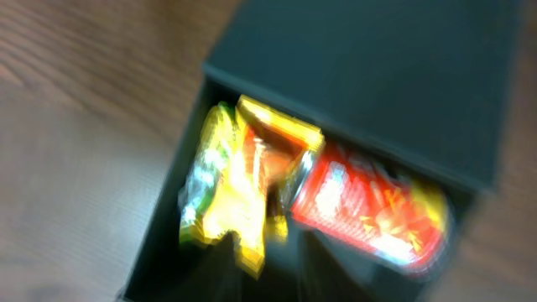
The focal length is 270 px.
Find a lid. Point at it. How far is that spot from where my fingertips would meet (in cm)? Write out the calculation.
Where the fingertips would meet: at (265, 249), depth ≈ 9.5 cm
Lid: at (384, 70), depth ≈ 18.6 cm
Forward = object depth - fingertip depth = 18.6 - 9.5 = 9.1 cm
Right of the fingertips ≈ 8.2 cm
Down from the fingertips ≈ -9.0 cm
Distance = sqrt(forward^2 + right^2 + down^2) = sqrt(9.1^2 + 8.2^2 + (-9.0)^2) = 15.2 cm
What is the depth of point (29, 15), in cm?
26.6
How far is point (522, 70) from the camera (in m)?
0.231
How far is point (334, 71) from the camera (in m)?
0.183
